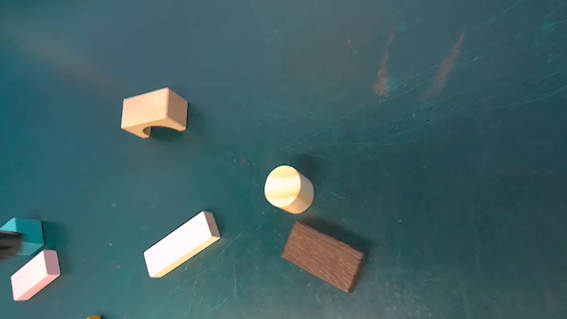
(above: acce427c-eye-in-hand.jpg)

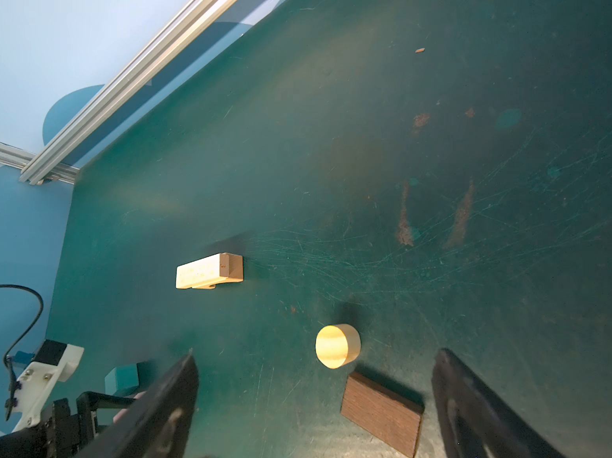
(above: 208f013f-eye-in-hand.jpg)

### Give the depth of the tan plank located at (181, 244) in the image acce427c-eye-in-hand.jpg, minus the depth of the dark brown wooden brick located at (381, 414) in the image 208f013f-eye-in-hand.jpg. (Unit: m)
0.099

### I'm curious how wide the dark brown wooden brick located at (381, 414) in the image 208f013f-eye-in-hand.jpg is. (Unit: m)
0.035

